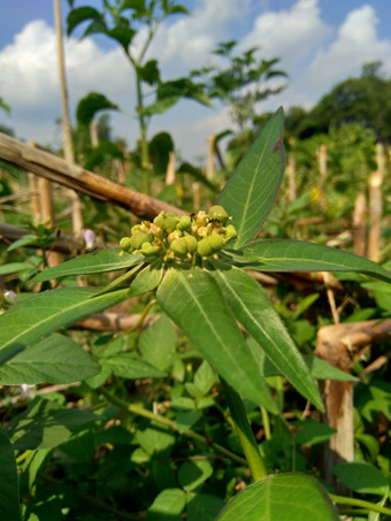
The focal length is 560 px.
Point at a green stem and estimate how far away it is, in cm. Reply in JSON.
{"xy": [170, 426], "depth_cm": 30.6}
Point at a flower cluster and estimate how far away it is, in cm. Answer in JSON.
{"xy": [181, 235], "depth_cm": 18.9}
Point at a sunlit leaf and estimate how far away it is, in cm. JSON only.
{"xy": [255, 182], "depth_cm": 21.6}
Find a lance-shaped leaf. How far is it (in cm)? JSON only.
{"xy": [265, 327], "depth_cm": 16.7}
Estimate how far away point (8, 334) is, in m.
0.167
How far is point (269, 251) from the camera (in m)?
0.190
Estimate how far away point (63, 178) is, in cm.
36.4
